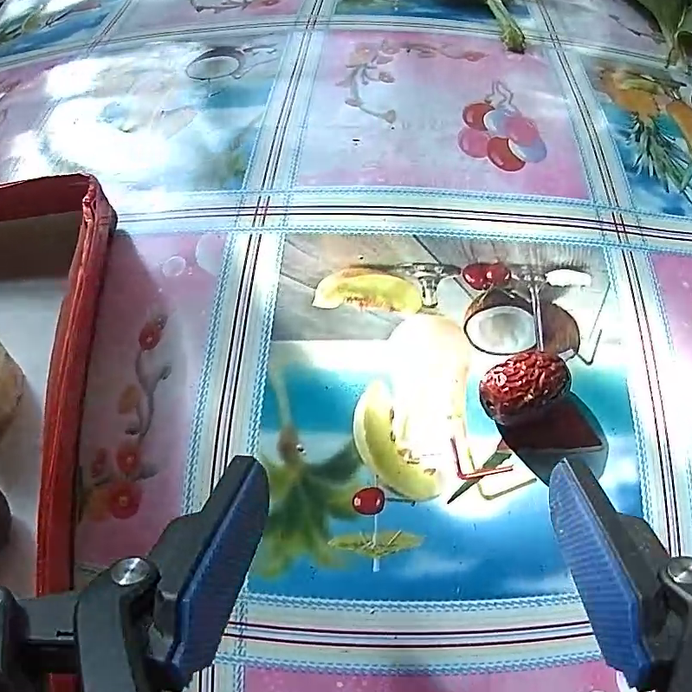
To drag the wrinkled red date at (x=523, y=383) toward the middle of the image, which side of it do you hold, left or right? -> left
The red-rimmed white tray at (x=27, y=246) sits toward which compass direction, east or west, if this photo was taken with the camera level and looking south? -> east
